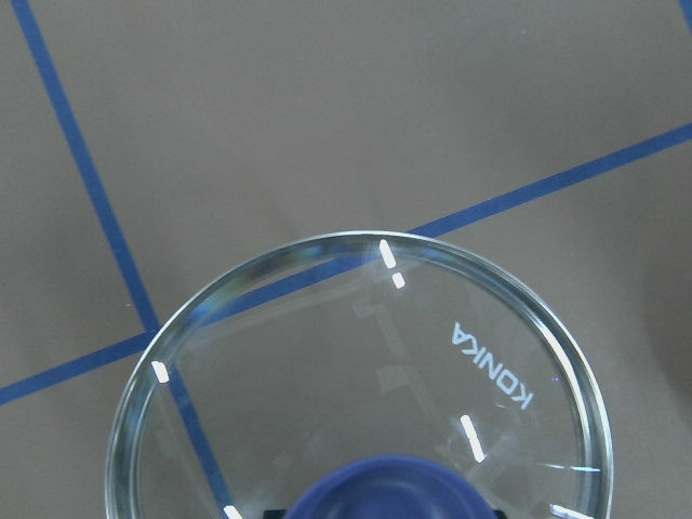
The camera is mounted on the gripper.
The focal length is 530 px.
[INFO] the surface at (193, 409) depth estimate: 295 millimeters
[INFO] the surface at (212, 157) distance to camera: 331 millimeters
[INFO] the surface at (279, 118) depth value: 332 millimeters
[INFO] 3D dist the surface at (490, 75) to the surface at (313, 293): 177 millimeters
